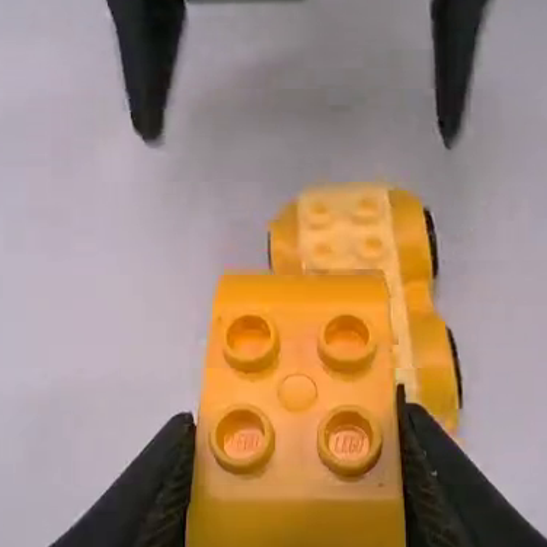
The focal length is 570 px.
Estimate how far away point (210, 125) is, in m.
0.285
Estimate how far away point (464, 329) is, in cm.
20.6
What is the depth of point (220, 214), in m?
0.254
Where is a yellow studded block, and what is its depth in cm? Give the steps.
Position in the image: (297, 486)
Opposite edges: (198, 424), (396, 424)
Apparent size = 396 − 198 = 198 px
Actual size ≈ 3.1 cm
Depth = focal length × actual size / apparent size = 570 × 3.1 / 198 = 8.9 cm
